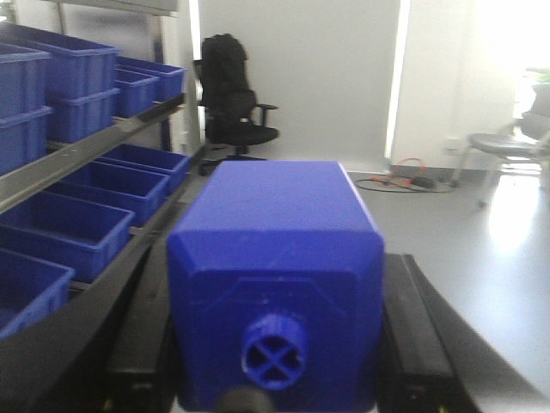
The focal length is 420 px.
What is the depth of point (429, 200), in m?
2.829
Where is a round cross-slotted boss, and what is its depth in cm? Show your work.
Pixel: (273, 357)
Edge pixels: (274, 314), (274, 390)
Size in the image = 390 - 314 = 76 px
True size: about 1.4 cm
Depth = focal length * true size / size in the image = 420 * 1.4 / 76 = 7.7 cm
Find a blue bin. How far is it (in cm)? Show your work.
Pixel: (276, 253)
Edge pixels: (170, 285), (381, 286)
Size in the image = sqrt((381 - 170)^2 + (286 - 285)^2) = 211 px
True size: about 4.2 cm
Depth = focal length * true size / size in the image = 420 * 4.2 / 211 = 8.4 cm
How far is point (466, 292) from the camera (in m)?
1.859
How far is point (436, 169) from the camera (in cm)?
320.8
